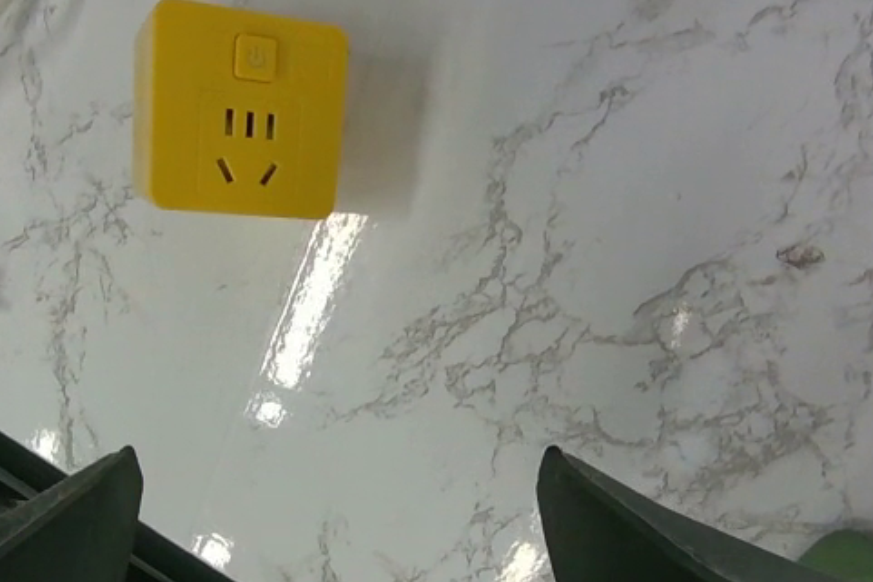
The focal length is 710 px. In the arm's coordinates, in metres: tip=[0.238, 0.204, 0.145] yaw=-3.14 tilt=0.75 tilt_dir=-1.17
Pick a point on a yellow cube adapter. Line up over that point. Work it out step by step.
Yellow cube adapter: at (236, 87)
Spot straight below the gripper: (457, 363)
Error right in the picture ≈ -0.055 m
Error up in the picture ≈ 0.092 m
Picture right, in the arm's axes = (cos(yaw), sin(yaw)) = (cos(-3.14), sin(-3.14)) = (-1.000, -0.002)
Picture up, in the arm's axes = (-sin(yaw), cos(yaw)) = (0.002, -1.000)
Move = error right × picture right + error up × picture up = -0.055 × (-1.000, -0.002) + 0.092 × (0.002, -1.000) = (0.055, -0.092) m
Target = tip + move = (0.238, 0.204) + (0.055, -0.092) = (0.293, 0.112) m
Length of the move = √(0.055² + (-0.092)²) = 0.107 m
Lined up already (within 0.02 m)? 0.107 ≥ 0.02, so no
